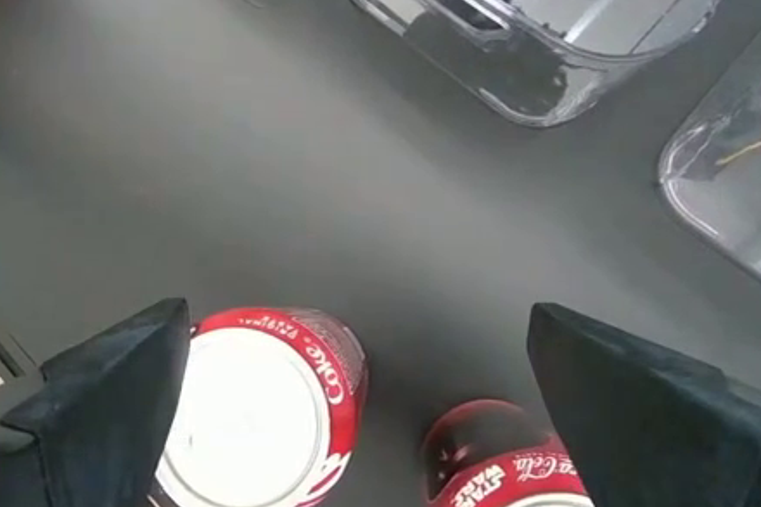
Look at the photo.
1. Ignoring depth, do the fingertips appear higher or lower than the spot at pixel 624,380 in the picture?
In the picture, the fingertips appear higher than the spot at pixel 624,380.
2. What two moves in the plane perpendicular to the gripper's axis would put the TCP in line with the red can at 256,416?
Aligning the claw with the red can at 256,416 in the gripper frame takes 25 mm to the left and 53 mm down.
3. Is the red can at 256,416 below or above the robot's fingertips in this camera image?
In the camera image, the red can at 256,416 is below the robot's fingertips.
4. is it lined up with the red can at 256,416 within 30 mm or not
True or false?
false
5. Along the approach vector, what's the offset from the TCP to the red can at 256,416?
The approach-axis offset between the TCP and the red can at 256,416 is 36 mm.
